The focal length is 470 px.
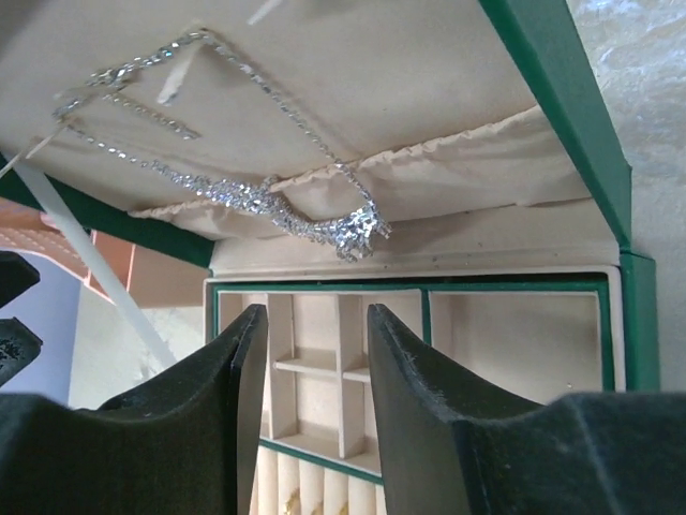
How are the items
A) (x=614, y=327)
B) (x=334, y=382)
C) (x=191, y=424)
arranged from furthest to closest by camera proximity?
(x=334, y=382) > (x=614, y=327) > (x=191, y=424)

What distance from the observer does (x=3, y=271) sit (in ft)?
0.489

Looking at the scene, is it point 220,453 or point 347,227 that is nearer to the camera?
point 220,453

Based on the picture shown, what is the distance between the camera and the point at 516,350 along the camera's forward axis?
0.611ft

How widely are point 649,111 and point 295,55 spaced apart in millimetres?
163

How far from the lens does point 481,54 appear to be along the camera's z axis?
0.106 meters

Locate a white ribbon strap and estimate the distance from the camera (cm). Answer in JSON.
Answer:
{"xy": [89, 259], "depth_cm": 23.2}

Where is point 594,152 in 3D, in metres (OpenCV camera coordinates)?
(0.060, -0.025, 0.114)

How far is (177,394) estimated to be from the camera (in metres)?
0.076

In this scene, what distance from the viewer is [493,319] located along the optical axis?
190mm

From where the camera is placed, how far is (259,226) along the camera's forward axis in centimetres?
23.1

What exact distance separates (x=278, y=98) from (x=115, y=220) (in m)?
0.154

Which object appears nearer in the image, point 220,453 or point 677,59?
point 220,453

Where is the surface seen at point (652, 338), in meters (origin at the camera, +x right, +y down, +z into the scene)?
(0.115, 0.030, 0.177)

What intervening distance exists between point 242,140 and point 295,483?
180mm

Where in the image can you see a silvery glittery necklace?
[287, 205]

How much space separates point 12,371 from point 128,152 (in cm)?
9.5

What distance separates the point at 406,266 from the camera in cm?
20.1

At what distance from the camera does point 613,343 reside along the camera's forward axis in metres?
0.150
